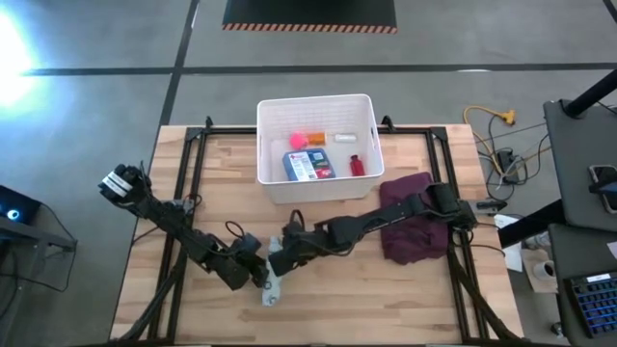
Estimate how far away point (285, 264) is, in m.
0.786
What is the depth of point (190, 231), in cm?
74.7
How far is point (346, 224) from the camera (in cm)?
72.2
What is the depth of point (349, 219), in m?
0.724
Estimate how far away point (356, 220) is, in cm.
71.9
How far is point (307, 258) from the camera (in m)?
0.804
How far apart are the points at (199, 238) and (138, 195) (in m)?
0.177
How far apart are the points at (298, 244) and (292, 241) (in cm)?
1.9
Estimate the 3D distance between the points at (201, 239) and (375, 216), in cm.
43.1
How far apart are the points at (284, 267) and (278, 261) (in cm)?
2.4
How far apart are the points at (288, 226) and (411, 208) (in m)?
0.328
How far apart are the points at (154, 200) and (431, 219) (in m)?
0.619
